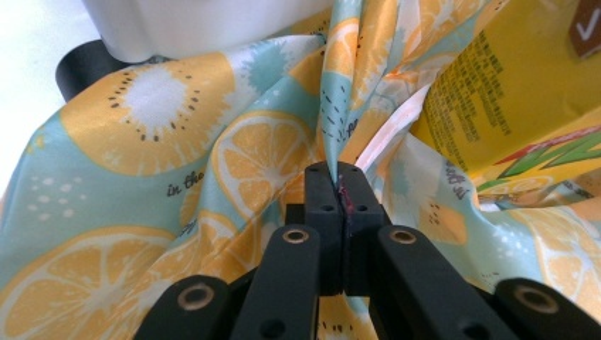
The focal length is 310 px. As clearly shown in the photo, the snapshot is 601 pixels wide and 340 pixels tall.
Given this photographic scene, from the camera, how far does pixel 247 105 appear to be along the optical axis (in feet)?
0.326

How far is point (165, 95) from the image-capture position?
0.282 feet

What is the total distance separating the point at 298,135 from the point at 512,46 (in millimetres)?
65

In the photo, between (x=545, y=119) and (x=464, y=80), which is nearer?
(x=545, y=119)

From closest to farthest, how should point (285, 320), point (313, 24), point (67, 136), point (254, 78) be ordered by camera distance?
point (285, 320)
point (67, 136)
point (254, 78)
point (313, 24)

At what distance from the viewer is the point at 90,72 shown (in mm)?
106

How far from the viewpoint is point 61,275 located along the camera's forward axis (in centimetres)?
8.0

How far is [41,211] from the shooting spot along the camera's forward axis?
75 mm

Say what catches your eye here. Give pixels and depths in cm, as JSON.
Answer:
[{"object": "carton", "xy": [510, 99], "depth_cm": 8.6}, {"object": "cloth", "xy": [211, 148], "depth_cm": 9.7}]

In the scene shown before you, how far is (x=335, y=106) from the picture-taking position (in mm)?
90

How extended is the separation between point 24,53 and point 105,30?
80mm

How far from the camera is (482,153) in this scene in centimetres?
9.7

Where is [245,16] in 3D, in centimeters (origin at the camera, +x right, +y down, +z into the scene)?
(-1.7, -4.8, 9.6)

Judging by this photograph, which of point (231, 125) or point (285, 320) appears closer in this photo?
point (285, 320)

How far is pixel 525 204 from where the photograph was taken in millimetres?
150

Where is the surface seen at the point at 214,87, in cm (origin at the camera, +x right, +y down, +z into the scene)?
(-2.6, -2.5, 9.1)

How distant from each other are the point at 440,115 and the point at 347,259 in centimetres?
6.7

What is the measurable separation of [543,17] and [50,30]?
0.632 ft
